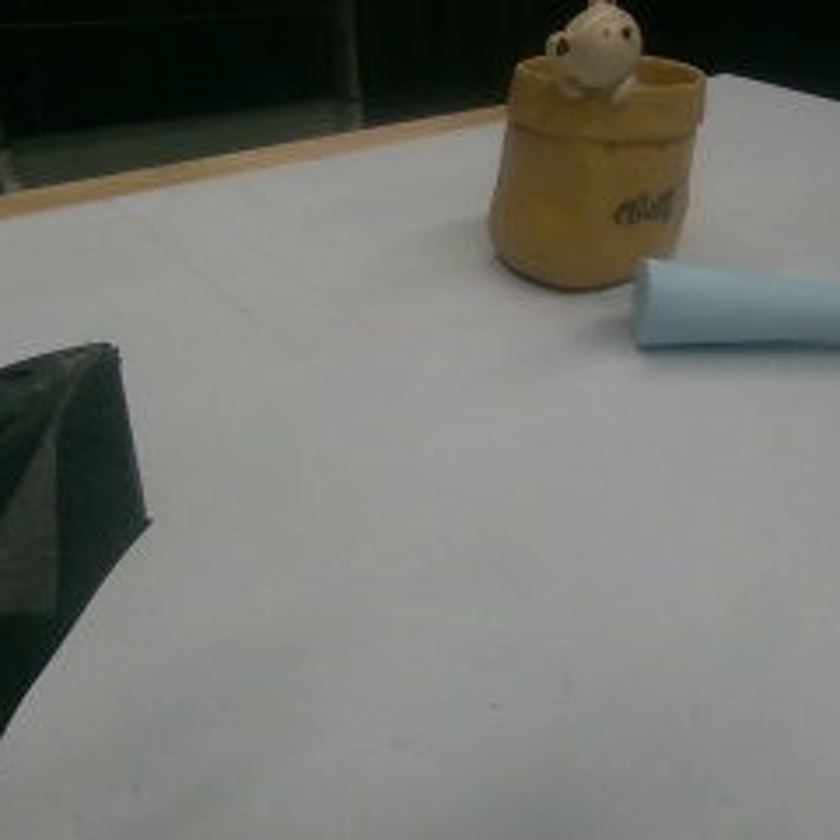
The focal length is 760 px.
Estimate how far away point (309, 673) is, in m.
0.157
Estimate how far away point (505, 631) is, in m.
0.168
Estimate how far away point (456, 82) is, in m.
1.774
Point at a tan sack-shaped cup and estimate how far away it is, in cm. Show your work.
Location: (586, 218)
Opposite edges: (574, 287), (608, 97)
Apparent span = sqrt((608 - 574)**2 + (287 - 97)**2) = 193 px
True span ~ 7.0 cm
Depth = focal length * true span / apparent span = 760 * 7.0 / 193 = 27.6 cm
